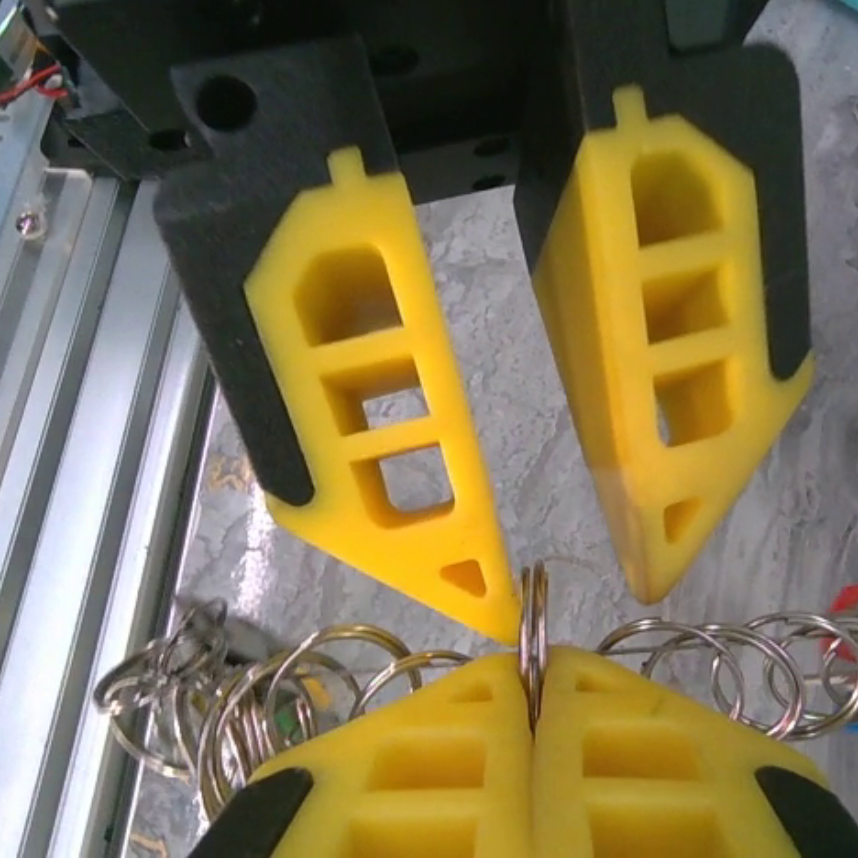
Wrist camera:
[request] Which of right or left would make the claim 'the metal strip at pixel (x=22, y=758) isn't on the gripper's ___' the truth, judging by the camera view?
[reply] right
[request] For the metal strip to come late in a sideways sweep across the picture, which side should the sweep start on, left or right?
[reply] right
